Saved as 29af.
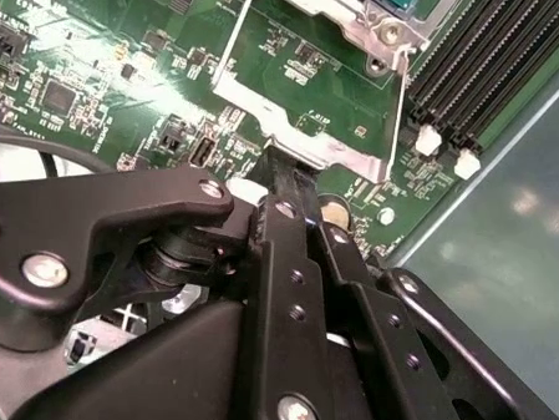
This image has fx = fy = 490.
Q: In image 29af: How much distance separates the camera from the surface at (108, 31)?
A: 17.6 cm
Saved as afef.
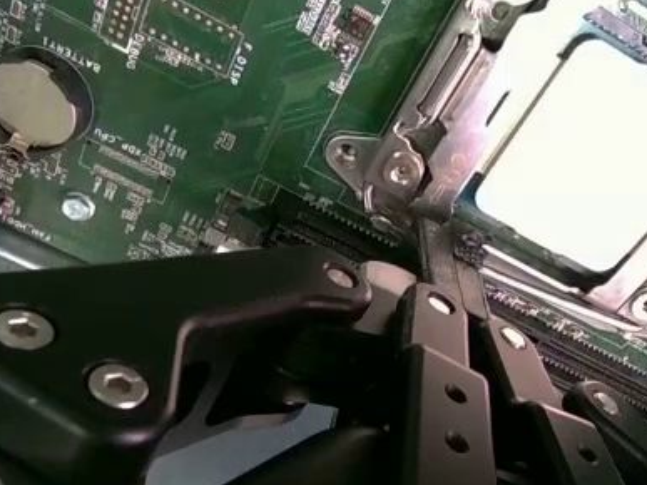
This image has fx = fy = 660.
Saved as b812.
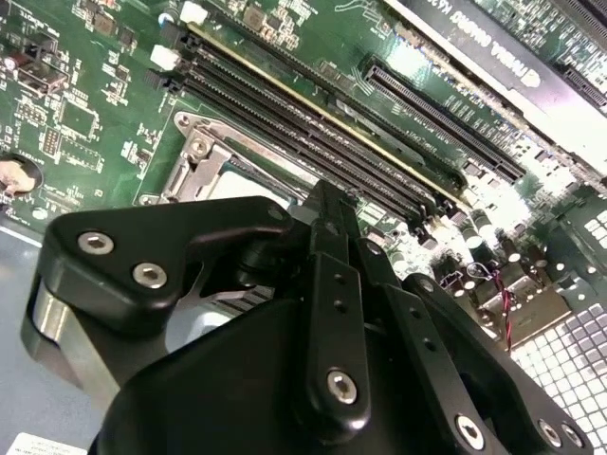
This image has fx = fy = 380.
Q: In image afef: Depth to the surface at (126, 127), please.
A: 16.0 cm
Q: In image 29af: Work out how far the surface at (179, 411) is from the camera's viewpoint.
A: 6.3 cm
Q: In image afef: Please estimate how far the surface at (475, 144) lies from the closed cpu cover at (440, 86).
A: 1.4 cm
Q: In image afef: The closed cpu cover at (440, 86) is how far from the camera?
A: 13.6 cm
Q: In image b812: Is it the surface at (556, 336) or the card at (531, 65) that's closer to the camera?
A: The card at (531, 65)
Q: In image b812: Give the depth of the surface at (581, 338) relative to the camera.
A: 17.9 cm
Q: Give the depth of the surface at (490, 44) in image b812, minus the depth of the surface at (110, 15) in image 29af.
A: -8.4 cm
